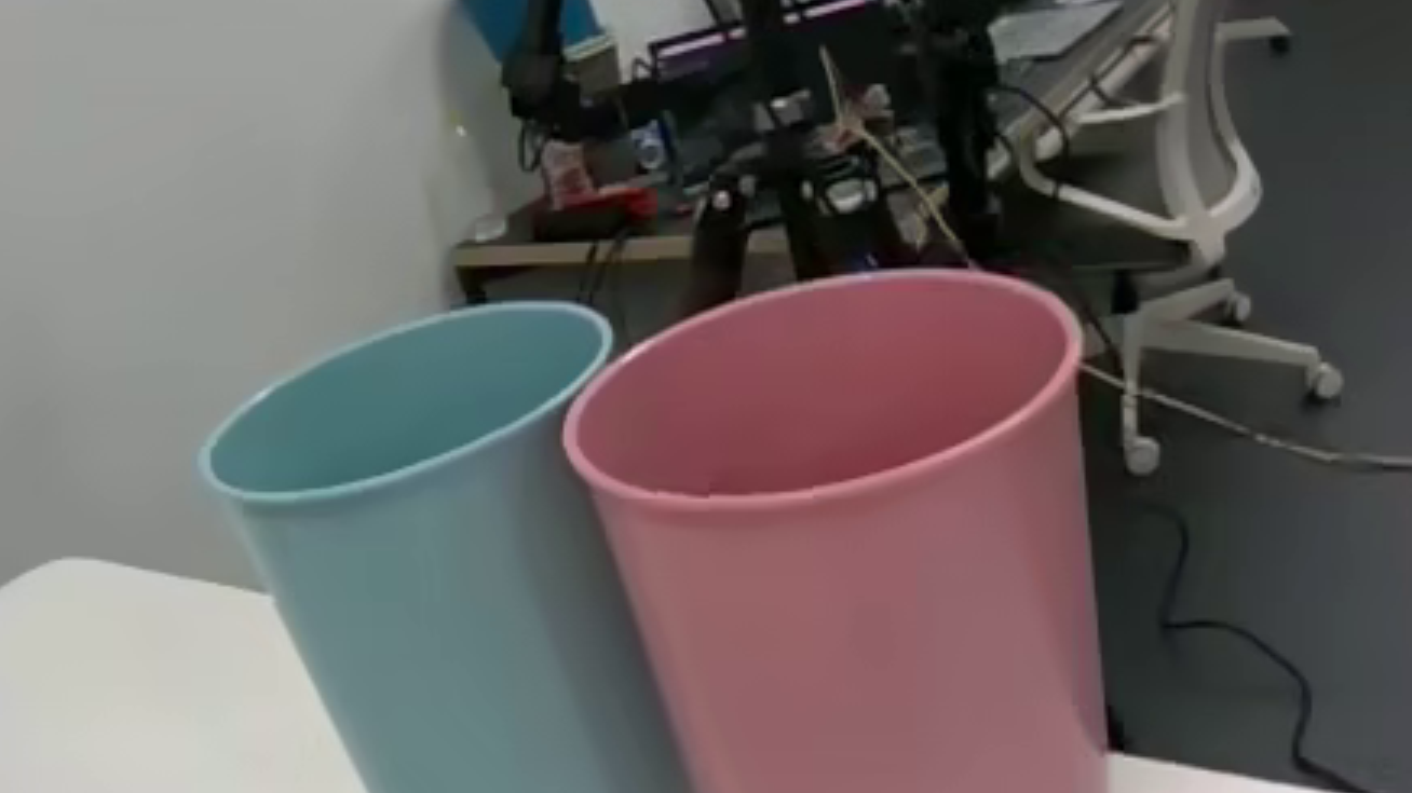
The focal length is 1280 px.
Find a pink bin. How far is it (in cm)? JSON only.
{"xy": [866, 587], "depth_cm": 34.6}
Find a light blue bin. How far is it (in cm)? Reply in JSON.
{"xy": [429, 538], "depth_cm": 42.8}
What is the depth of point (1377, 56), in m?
4.029
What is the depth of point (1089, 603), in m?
0.409
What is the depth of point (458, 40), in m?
2.024
